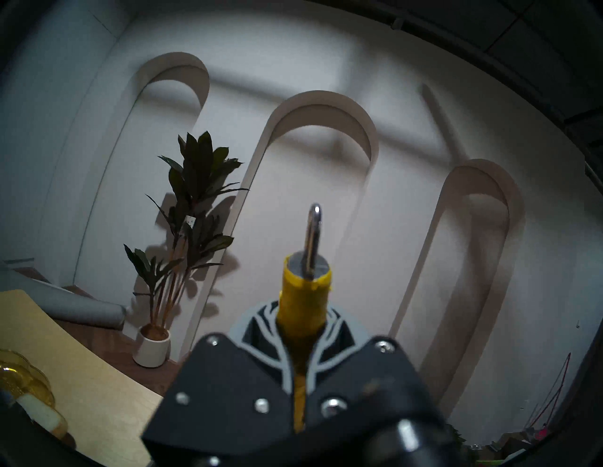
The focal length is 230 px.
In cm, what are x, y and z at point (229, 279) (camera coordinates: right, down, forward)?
(-51.5, 34.5, 169.9)

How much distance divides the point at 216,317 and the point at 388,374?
1849mm

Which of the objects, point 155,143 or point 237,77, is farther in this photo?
point 155,143

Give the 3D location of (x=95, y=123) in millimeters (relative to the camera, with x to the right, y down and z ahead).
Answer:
(-1661, -903, 1554)

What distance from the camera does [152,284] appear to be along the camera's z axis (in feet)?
4.19

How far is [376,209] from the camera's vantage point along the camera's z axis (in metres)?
1.48

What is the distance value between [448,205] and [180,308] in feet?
6.90

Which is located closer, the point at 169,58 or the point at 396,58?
the point at 396,58

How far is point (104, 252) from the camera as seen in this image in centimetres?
171.5

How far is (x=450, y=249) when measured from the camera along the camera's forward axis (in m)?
1.65

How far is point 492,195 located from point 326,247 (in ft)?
4.69

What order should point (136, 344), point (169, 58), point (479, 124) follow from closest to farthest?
point (136, 344) < point (479, 124) < point (169, 58)

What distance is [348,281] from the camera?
147.6 centimetres

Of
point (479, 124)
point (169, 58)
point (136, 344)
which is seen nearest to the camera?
point (136, 344)

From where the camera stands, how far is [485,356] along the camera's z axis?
55.63 inches

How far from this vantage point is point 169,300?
1.41m

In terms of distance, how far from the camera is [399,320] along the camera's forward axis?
1.64 meters

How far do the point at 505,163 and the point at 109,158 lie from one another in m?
3.20

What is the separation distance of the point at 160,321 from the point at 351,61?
2.28m

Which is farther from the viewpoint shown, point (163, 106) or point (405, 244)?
point (163, 106)

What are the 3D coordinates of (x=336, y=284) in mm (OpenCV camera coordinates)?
(244, 329, 1478)

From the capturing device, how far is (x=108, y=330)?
1.45m

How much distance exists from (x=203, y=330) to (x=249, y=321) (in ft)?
6.21
